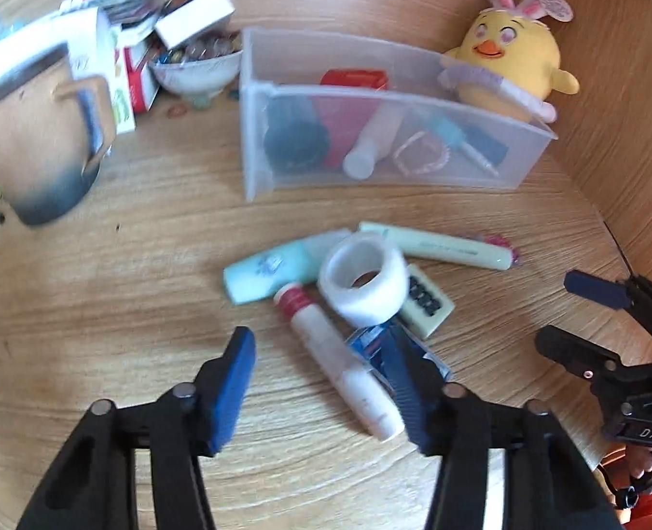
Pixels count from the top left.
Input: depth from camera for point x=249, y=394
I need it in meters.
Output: ~0.119 m.
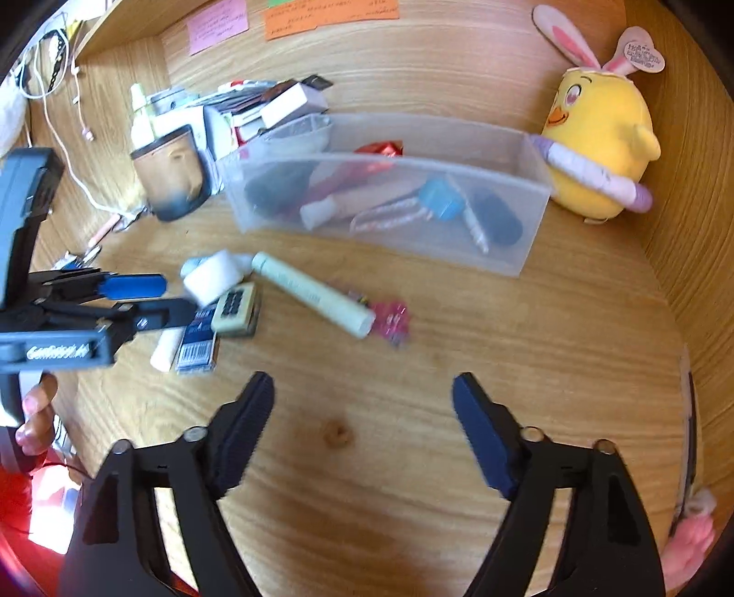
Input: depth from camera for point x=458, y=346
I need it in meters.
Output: ~0.153 m.
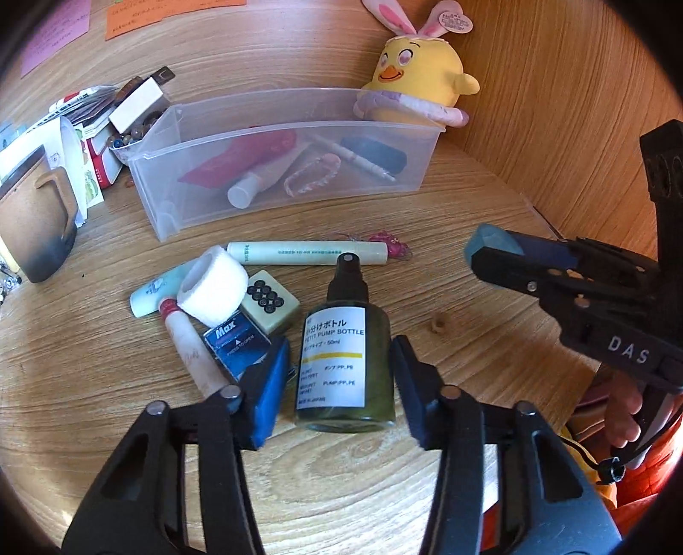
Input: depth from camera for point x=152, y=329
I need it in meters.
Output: ~0.132 m.
